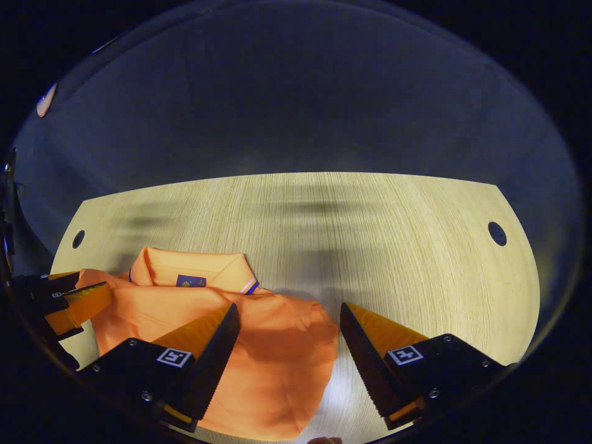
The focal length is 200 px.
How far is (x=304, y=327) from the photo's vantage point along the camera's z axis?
0.161 meters

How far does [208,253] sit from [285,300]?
117 mm

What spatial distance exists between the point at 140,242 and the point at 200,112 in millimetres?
234

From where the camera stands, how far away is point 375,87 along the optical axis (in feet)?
0.523

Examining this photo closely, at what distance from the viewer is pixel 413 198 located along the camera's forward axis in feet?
0.884

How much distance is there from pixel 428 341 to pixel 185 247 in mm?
274

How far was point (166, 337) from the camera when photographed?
7.9cm

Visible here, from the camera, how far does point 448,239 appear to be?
0.711 feet

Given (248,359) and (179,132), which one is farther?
(179,132)

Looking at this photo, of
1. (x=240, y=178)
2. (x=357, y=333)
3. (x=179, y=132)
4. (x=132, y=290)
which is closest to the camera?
(x=357, y=333)

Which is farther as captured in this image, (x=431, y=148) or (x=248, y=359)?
(x=431, y=148)

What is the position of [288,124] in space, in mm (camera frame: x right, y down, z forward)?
(-8, -138, 222)

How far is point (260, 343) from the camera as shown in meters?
0.151

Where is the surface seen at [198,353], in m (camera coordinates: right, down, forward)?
(-0.049, 0.077, 0.072)

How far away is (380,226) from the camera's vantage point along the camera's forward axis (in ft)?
0.790

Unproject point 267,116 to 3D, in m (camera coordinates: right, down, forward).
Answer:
(-0.032, -0.146, 0.209)

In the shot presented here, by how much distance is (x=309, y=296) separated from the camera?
0.187 m

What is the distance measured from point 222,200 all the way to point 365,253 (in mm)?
219

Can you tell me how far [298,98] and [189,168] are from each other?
21.7 centimetres

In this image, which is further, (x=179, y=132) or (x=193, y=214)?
(x=193, y=214)

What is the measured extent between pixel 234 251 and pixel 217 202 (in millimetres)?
103

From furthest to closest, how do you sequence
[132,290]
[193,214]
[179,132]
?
[193,214] → [179,132] → [132,290]

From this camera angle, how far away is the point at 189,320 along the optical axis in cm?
16.0
